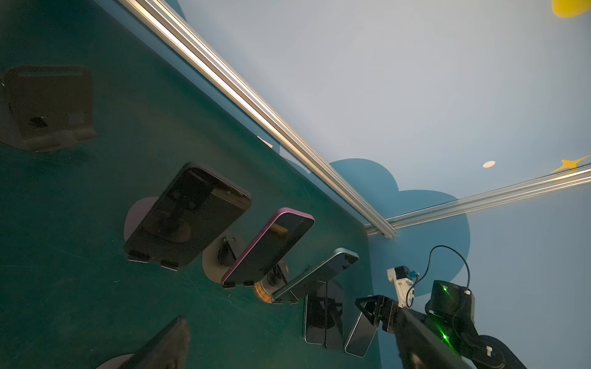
> When painting this scene from back to front, would the purple phone at 290,223 be painted before the black phone at 315,310?
no
> If the gripper always grabs whichever remaining object is closest to the camera, would it grab the black phone at 315,310 earlier than the purple phone at 290,223?
no
